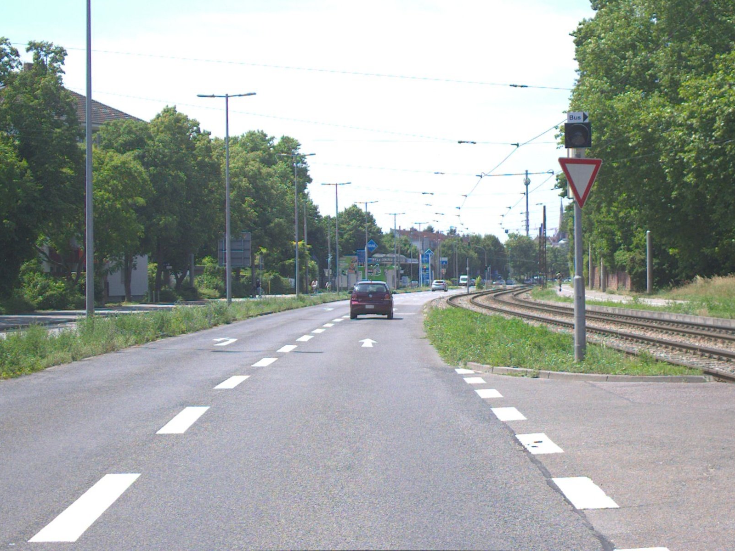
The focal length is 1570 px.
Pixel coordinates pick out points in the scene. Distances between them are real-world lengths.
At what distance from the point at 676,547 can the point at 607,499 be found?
1921mm

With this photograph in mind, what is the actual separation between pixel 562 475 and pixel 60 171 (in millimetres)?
66468

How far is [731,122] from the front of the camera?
7793cm

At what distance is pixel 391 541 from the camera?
29.4 ft

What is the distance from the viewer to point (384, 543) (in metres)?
8.80

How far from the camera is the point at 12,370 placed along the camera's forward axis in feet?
78.5

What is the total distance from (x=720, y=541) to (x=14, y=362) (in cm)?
1725

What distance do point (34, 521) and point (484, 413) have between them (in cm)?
819

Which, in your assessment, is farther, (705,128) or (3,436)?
(705,128)

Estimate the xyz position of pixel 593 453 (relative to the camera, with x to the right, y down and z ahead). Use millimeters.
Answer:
(1858, 1455, 12956)

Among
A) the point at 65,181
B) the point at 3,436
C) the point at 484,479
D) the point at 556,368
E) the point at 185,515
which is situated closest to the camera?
the point at 185,515

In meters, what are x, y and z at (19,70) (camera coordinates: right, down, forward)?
(-17.07, -10.01, 77.19)

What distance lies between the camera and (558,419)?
53.3ft

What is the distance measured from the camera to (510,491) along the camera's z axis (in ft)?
35.9

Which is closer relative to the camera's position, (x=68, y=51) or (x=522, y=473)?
(x=522, y=473)

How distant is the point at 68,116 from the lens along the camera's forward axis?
7767cm

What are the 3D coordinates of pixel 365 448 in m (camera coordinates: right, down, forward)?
(-0.02, 1.51, 13.86)

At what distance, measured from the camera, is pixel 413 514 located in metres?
9.97

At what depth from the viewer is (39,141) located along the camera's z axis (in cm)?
7940

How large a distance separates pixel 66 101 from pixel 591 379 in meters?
59.3

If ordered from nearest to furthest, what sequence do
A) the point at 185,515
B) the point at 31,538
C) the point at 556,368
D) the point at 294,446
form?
the point at 31,538 < the point at 185,515 < the point at 294,446 < the point at 556,368

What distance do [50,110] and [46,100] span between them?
1.78m

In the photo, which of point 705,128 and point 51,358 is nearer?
point 51,358
